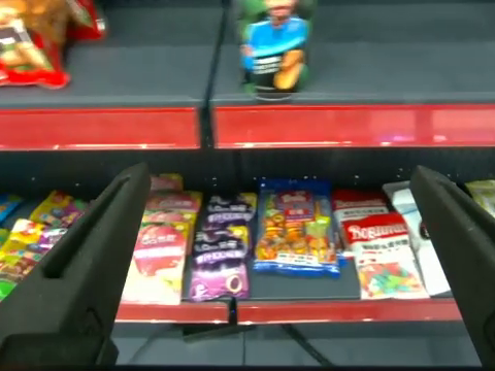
How long is it, the red snack bag at 377,233, in centimetres? No need to be exact.
roughly 16 centimeters
Ignore everything else; how wide is the red snack bag at 377,233, in centimetres? No need to be exact.
roughly 11 centimeters
